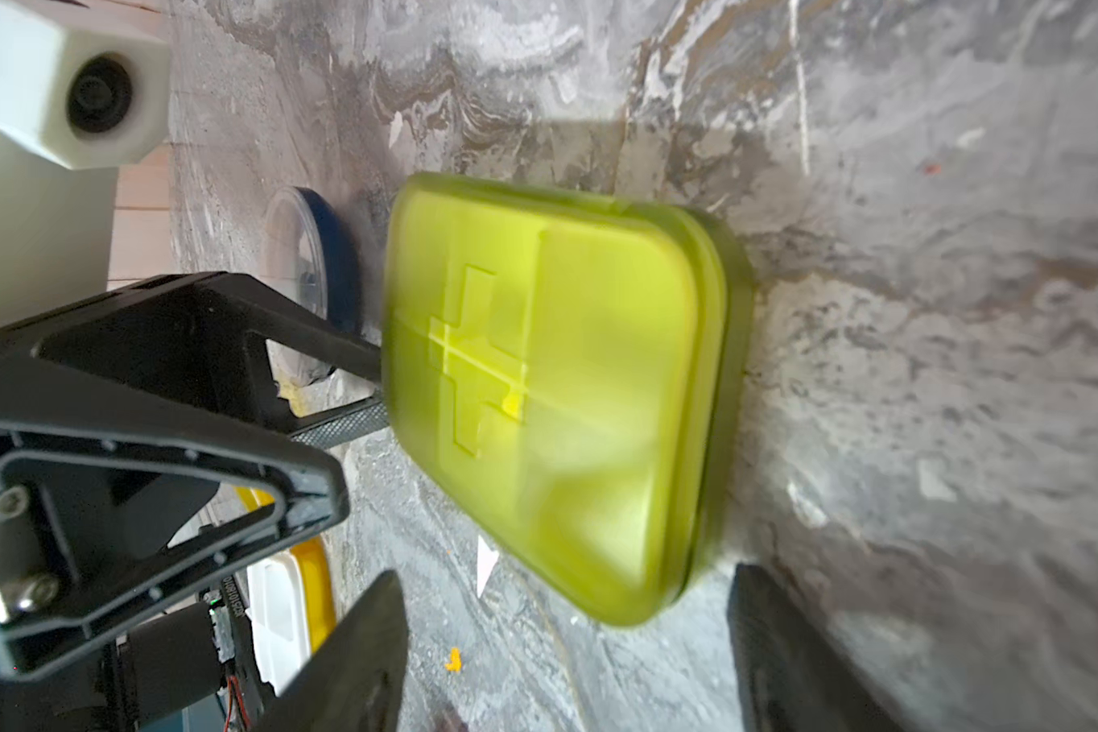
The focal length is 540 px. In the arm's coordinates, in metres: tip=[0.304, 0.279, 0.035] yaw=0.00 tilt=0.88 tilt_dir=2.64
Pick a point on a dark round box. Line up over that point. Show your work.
Dark round box: at (309, 260)
Where the gripper would land: (585, 597)
Offset right in the image ≈ -0.151 m
Offset up in the image ≈ 0.053 m
Image right, in the arm's axes = (cos(yaw), sin(yaw)) = (cos(0.00), sin(0.00)) = (1.000, 0.000)
Image up, in the arm's axes = (-sin(yaw), cos(yaw)) = (0.000, 1.000)
Move = offset right × image right + offset up × image up = -0.151 × (1.000, 0.000) + 0.053 × (0.000, 1.000) = (-0.151, 0.053) m
Goal = tip + move = (0.304, 0.279) + (-0.151, 0.053) = (0.153, 0.332) m
Length of the move = √((-0.151)² + 0.053²) = 0.160 m
Lined up already (within 0.02 m)? 0.160 ≥ 0.02, so no
